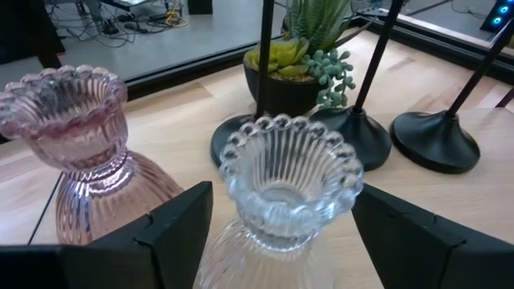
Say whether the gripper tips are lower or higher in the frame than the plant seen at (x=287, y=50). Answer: lower
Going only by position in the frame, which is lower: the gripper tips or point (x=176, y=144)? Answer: the gripper tips
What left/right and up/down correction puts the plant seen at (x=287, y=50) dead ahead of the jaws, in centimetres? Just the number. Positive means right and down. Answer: +1.8, -5.7
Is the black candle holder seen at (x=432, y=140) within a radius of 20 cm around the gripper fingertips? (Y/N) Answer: Y
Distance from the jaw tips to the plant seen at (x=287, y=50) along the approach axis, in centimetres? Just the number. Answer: 18.0
